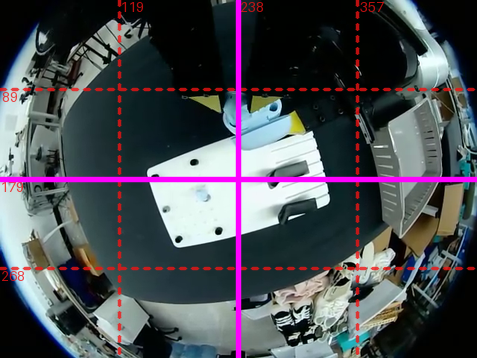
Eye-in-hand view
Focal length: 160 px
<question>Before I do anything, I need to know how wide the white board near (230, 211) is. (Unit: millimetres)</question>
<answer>159 millimetres.</answer>
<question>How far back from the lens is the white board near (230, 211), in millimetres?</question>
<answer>252 millimetres.</answer>
